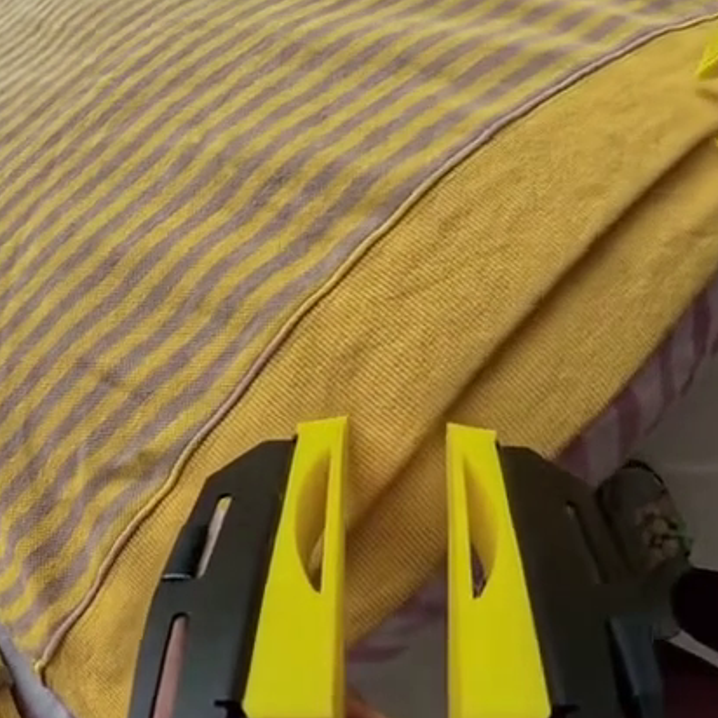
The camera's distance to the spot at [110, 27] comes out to 24.8 centimeters.
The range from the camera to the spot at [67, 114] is 23.3 centimeters.
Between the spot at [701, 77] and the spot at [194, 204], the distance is 25.1 centimeters.
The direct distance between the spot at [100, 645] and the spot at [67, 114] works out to 27.2 centimeters.
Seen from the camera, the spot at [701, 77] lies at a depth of 18.7 centimeters.
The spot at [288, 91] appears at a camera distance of 22.0 centimeters.
